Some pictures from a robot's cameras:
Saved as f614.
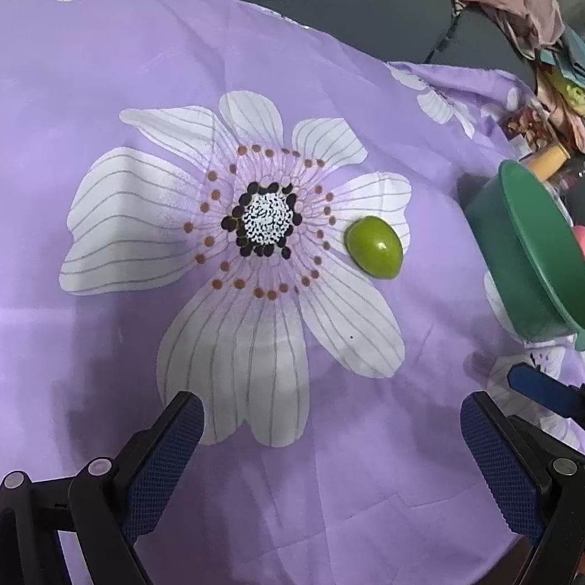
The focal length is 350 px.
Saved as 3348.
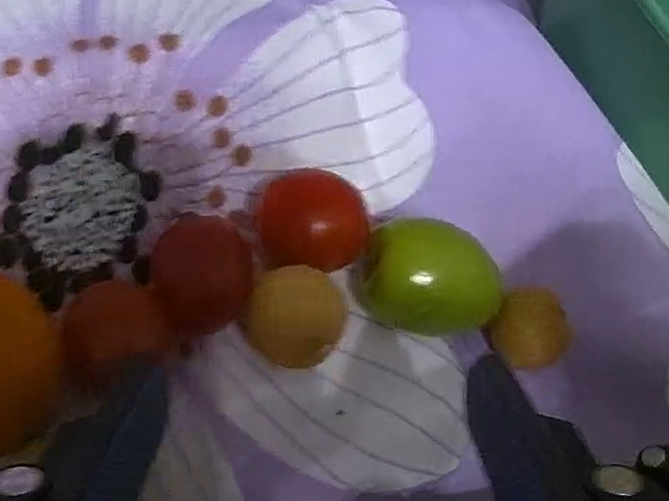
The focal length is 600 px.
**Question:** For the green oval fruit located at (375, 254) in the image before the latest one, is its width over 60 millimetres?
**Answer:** No.

